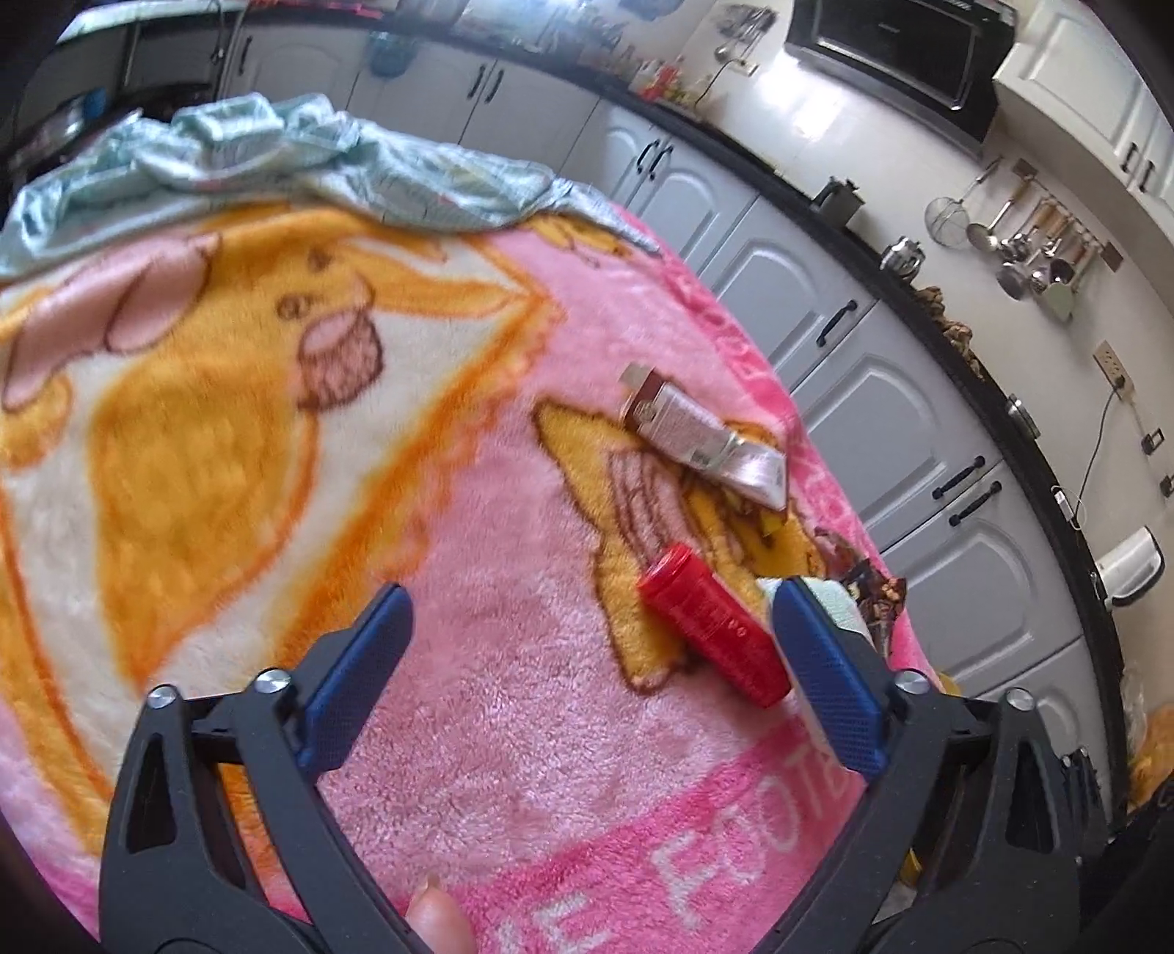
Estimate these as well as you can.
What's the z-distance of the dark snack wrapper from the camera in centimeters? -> 25.6 cm
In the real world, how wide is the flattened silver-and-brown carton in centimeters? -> 3.6 cm
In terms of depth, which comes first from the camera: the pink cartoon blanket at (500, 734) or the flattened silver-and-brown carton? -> the pink cartoon blanket
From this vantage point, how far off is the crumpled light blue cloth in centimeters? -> 25.0 cm
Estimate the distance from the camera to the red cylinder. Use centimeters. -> 18.8 cm
